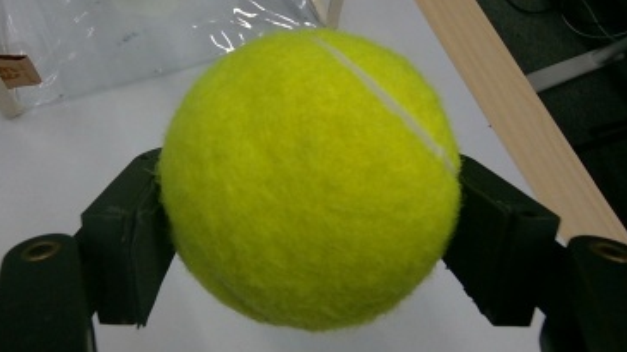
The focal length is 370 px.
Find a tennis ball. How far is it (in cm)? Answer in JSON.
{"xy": [308, 162], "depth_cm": 6.2}
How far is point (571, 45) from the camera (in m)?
1.335
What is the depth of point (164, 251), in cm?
8.2
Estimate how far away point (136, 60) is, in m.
0.267
